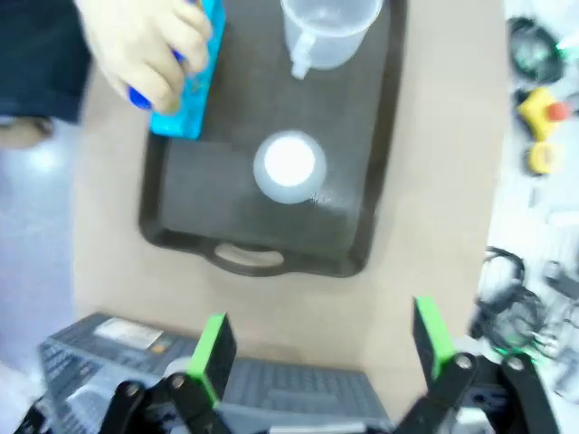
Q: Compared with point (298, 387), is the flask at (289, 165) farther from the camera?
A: no
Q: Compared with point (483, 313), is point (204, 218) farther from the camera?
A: no
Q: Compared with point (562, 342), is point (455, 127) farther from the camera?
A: no
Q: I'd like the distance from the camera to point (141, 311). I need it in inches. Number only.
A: 16.7
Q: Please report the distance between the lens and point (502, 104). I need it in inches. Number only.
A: 15.1
